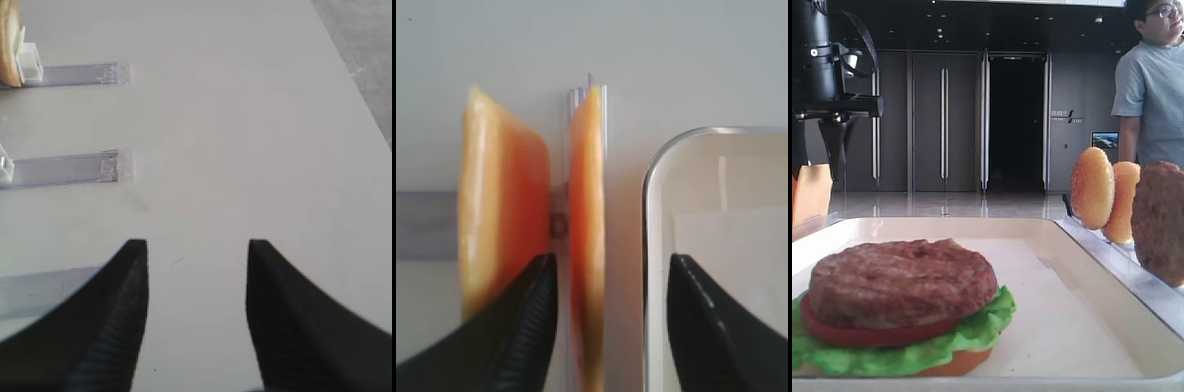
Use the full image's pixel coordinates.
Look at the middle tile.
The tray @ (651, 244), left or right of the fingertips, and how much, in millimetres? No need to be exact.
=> right: 19
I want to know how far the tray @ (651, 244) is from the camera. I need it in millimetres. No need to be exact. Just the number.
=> 187
